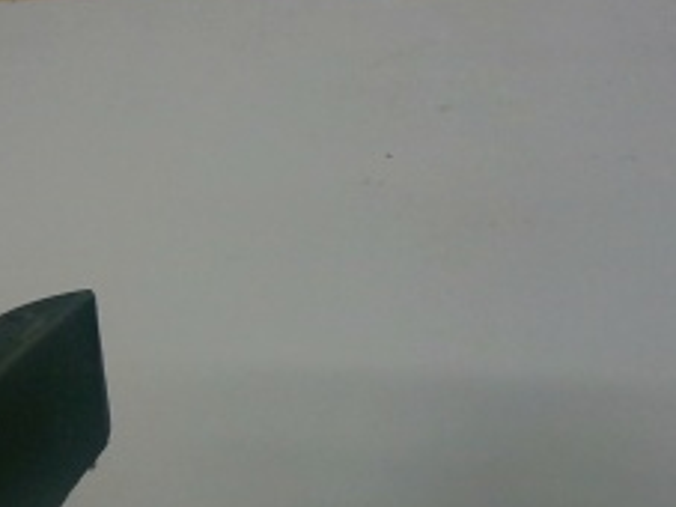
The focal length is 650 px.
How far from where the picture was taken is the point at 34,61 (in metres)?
0.345

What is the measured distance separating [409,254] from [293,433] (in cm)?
7.4

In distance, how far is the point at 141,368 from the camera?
210mm

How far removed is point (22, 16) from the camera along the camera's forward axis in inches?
14.98

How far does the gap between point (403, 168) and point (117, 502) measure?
15.2 cm

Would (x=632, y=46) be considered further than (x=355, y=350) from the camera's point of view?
Yes

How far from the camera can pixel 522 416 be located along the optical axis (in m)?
0.180

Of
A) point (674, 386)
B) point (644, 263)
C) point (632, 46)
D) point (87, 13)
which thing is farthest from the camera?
point (87, 13)

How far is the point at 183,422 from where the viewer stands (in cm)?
19.6

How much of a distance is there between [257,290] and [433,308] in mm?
60

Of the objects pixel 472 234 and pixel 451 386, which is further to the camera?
pixel 472 234

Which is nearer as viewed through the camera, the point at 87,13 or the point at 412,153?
the point at 412,153

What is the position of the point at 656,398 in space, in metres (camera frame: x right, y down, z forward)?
(0.090, 0.041, 0.178)

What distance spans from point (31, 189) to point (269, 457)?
16.7 cm

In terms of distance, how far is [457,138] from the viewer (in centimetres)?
25.7

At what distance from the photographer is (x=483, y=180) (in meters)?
0.241

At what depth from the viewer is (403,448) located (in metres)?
0.180

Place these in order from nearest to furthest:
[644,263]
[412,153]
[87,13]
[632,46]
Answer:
[644,263] < [412,153] < [632,46] < [87,13]

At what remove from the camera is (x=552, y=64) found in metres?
0.278

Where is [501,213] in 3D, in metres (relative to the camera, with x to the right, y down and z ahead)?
(0.059, -0.014, 0.230)

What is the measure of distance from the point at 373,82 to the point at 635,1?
129 millimetres

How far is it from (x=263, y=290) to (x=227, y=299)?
0.042 feet

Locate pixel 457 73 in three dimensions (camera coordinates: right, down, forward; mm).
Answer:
(52, -78, 283)
